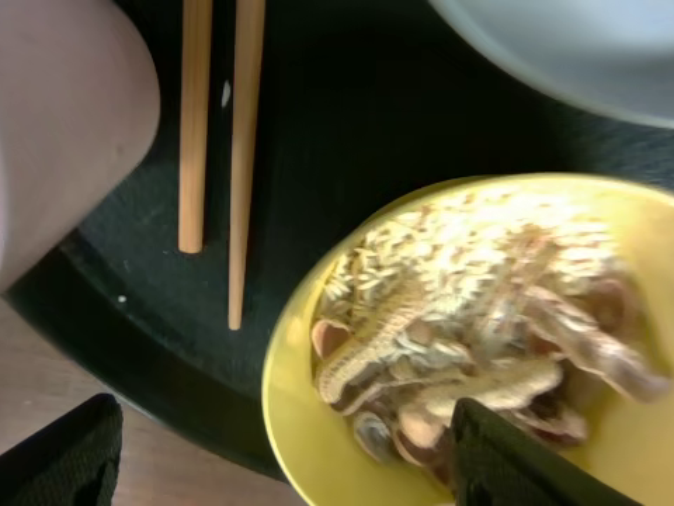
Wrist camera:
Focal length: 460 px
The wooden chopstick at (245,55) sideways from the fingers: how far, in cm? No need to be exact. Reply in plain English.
I need to move sideways to line up with the wooden chopstick at (245,55), and the move is 1 centimetre to the left.

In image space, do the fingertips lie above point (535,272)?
Nope.

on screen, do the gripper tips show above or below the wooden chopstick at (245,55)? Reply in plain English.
In the 2D image, the gripper tips are below the wooden chopstick at (245,55).

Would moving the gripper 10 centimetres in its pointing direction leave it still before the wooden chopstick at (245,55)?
nope

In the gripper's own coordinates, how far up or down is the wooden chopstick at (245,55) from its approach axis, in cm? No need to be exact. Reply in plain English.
The up/down offset of the wooden chopstick at (245,55) from the tool axis, in the gripper's own frame, is 7 centimetres up.

